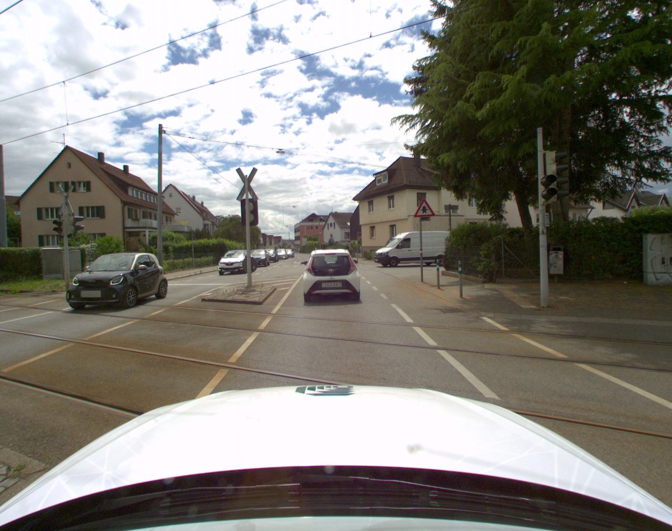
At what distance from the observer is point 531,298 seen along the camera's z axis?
9250mm

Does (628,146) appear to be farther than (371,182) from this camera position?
No

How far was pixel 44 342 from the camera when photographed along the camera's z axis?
6.02 meters

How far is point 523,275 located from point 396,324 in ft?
21.6

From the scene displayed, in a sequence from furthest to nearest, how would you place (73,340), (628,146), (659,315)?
(628,146) > (659,315) > (73,340)

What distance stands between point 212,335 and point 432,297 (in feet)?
21.4

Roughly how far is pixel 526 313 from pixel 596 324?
1273 millimetres

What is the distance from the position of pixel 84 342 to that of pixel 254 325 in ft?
9.71

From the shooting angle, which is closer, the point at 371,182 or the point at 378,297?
the point at 378,297

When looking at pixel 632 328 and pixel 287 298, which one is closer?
pixel 632 328

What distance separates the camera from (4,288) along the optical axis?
15.2 meters

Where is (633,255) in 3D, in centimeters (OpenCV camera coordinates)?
(845, -30, 1049)

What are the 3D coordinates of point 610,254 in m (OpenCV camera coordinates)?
(8.01, -0.34, 10.76)

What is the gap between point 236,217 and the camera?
55183mm

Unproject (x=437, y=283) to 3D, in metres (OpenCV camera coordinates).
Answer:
(3.36, 0.59, 12.05)

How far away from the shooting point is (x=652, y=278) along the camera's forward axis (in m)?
10.0

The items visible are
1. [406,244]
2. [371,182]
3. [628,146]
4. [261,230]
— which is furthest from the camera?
[261,230]

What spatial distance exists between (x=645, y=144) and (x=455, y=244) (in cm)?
652

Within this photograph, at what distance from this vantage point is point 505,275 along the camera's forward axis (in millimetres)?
11915

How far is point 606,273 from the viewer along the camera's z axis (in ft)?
35.7

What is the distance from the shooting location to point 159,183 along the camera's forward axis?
75.1ft

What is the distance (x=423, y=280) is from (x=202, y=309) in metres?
8.85

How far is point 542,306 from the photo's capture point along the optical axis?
830cm
